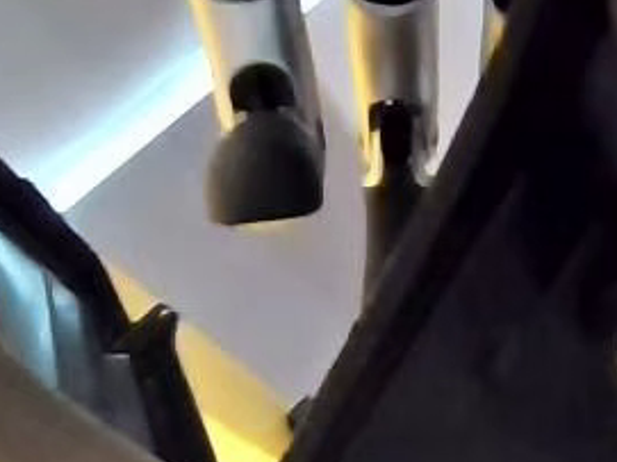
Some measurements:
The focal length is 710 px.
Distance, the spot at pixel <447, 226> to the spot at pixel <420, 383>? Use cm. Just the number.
2.2
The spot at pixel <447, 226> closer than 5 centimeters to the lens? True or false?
False
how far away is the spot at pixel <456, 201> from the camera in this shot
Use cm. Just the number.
7.9
